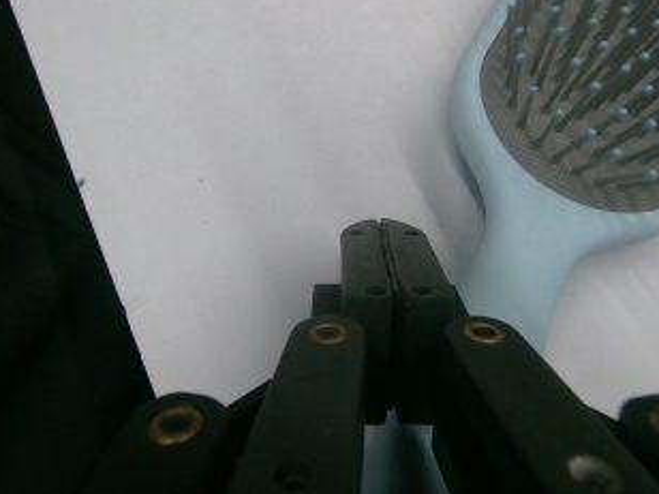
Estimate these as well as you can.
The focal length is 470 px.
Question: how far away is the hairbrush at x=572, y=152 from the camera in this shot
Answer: 9.9 centimetres

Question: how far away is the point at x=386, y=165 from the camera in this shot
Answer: 13.1 centimetres

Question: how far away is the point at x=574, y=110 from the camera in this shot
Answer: 10.0 centimetres

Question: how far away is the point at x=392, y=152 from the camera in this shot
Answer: 13.3 centimetres

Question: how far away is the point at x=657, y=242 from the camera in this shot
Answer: 12.6 centimetres

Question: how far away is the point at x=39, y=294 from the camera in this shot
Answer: 15.5 centimetres

